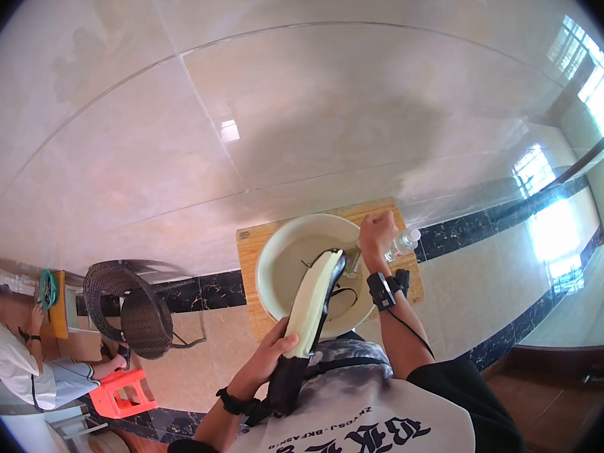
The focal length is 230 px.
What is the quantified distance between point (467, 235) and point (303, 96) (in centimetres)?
190.5

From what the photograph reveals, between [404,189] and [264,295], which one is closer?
[264,295]

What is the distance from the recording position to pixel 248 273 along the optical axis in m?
0.766

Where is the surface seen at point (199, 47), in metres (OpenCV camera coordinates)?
(-0.125, -0.218, 0.200)

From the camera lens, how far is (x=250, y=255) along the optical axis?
0.783 metres

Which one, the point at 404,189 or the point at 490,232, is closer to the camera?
the point at 404,189

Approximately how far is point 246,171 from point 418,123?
15.83 inches

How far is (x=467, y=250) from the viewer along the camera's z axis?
5.132ft

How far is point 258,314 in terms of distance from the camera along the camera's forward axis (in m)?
0.737

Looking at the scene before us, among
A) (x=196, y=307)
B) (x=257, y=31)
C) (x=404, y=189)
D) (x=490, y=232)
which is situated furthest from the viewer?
(x=490, y=232)

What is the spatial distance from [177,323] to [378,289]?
5.145ft

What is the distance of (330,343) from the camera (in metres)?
0.564

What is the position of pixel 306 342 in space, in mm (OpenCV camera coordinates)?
(7, 190, 349)

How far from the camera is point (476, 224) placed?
5.420 ft

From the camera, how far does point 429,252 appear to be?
1539mm

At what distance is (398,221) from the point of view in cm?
81.5

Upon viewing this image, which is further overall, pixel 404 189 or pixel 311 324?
pixel 404 189

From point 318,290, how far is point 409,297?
514 millimetres

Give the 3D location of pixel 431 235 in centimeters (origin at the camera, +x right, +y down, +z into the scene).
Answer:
(99.4, 7.2, 159.2)

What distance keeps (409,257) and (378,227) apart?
36.8 cm

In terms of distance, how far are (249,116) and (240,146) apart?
0.257ft

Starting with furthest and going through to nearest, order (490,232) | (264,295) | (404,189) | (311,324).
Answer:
1. (490,232)
2. (404,189)
3. (264,295)
4. (311,324)

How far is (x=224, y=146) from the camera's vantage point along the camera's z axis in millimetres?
394
